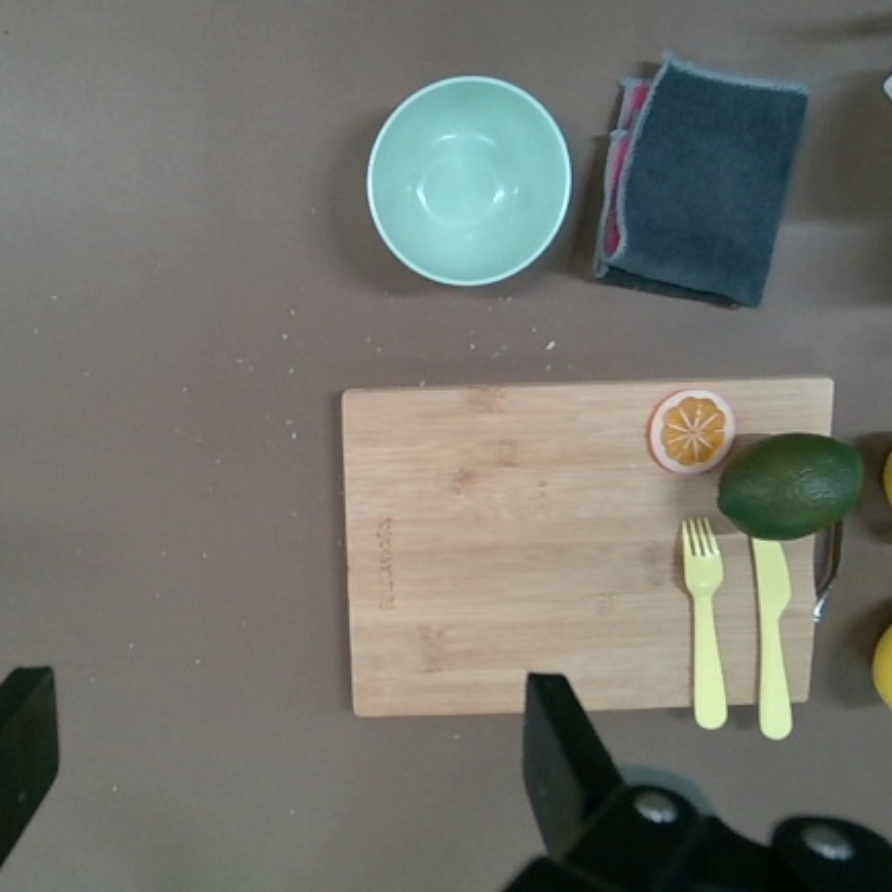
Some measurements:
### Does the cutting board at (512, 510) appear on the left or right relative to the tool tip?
right

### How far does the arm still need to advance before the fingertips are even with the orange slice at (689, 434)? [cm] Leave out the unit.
36.3

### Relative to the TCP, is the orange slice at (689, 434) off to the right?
yep

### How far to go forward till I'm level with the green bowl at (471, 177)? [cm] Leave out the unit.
35.7

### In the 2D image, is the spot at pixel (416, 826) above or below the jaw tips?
below

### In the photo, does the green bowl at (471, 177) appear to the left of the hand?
nope

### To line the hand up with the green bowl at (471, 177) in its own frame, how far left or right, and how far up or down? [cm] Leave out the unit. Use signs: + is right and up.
(9.0, 16.1)

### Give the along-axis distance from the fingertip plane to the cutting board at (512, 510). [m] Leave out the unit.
0.373

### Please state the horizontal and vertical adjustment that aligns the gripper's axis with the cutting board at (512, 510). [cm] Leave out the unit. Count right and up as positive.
(12.5, -5.8)

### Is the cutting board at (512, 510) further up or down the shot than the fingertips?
up

